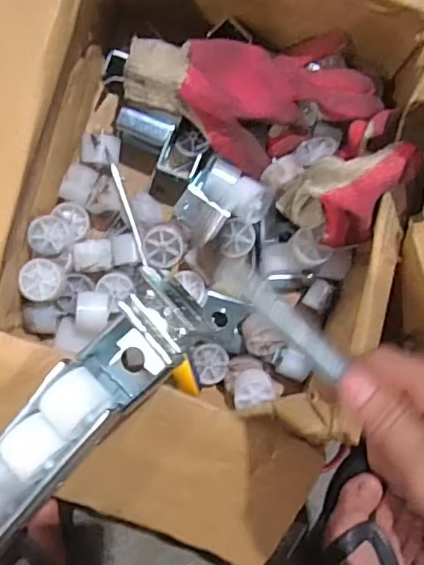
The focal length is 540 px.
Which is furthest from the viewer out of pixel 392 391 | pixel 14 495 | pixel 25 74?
pixel 25 74

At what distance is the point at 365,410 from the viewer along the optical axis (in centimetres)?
26.9

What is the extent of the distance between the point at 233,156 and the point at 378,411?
268 millimetres

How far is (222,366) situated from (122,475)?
0.125m

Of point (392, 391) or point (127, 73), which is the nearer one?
point (392, 391)

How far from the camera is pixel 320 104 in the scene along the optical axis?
45.0 centimetres

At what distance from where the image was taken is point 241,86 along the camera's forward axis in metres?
0.433

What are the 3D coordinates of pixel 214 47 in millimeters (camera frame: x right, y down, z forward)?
(2, -195, 444)

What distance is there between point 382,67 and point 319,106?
8.6cm

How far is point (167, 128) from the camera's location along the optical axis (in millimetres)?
463

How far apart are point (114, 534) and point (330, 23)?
498mm

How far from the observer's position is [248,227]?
19.21 inches

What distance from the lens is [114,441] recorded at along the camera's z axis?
1.359 feet

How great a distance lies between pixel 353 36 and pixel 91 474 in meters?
0.427

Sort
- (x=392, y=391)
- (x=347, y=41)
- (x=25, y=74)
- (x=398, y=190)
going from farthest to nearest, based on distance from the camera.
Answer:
(x=347, y=41)
(x=398, y=190)
(x=25, y=74)
(x=392, y=391)

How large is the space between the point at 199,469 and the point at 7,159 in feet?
0.886

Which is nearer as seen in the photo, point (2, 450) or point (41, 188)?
point (2, 450)

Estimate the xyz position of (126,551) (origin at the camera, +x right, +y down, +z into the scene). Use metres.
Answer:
(-0.080, 0.249, 0.504)

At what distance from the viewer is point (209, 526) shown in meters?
0.438

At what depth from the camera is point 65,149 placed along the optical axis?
0.475 metres

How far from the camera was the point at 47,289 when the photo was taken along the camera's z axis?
448 mm

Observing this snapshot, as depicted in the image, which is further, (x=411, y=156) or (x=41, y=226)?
(x=41, y=226)

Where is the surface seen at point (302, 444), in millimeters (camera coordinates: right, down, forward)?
(66, 119, 402)
